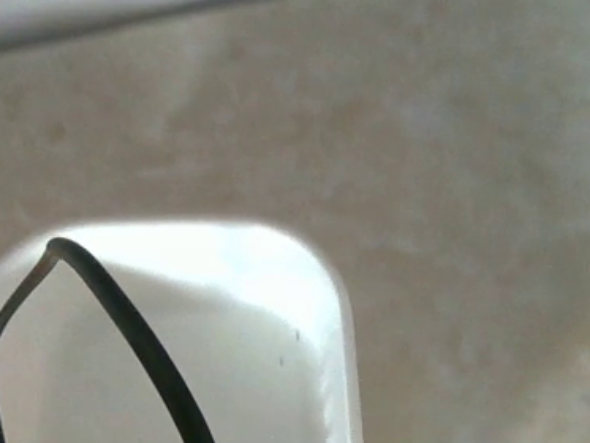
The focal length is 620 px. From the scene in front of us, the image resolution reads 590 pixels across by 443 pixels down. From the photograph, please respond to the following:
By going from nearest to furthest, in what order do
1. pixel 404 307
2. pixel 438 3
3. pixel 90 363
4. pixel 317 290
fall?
1. pixel 317 290
2. pixel 90 363
3. pixel 404 307
4. pixel 438 3

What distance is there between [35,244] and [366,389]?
0.566 ft

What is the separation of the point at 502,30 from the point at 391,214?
16.6 cm

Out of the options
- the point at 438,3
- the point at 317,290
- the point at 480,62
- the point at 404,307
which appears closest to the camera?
the point at 317,290

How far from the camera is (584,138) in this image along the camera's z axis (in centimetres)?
39.1

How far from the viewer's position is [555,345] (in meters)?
0.322

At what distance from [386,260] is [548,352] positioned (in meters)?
0.090

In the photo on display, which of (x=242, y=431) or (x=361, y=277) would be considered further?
(x=361, y=277)

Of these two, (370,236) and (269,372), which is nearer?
(269,372)

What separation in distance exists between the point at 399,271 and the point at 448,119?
0.364 ft

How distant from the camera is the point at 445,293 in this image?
0.335m

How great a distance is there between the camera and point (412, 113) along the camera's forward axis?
40.0 cm

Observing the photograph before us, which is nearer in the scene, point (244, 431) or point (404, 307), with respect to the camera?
point (244, 431)

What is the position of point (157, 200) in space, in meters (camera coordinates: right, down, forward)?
(-0.082, -0.013, 0.363)

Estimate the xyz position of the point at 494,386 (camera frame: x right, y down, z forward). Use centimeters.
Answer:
(9.5, 8.0, 31.0)

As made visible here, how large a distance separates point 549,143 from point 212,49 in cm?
22.0

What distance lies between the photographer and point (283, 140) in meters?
0.387

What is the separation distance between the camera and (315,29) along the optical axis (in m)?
0.439

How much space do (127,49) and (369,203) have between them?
20.3 cm

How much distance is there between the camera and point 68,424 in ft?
0.944

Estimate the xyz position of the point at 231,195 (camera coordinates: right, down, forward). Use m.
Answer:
(-0.038, -0.015, 0.365)

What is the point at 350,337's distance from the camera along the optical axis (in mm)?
252

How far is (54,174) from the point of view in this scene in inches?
14.60
